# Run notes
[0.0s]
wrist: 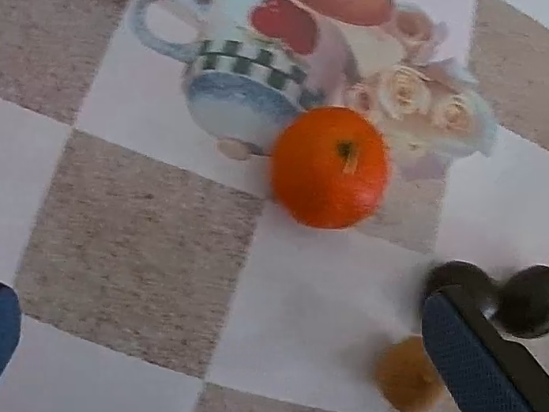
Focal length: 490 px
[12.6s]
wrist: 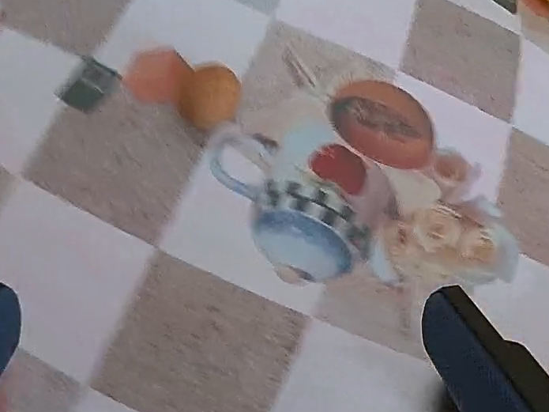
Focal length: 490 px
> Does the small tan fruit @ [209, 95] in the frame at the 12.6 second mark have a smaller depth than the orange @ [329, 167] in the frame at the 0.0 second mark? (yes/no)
no
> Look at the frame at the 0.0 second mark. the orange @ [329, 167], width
37 millimetres
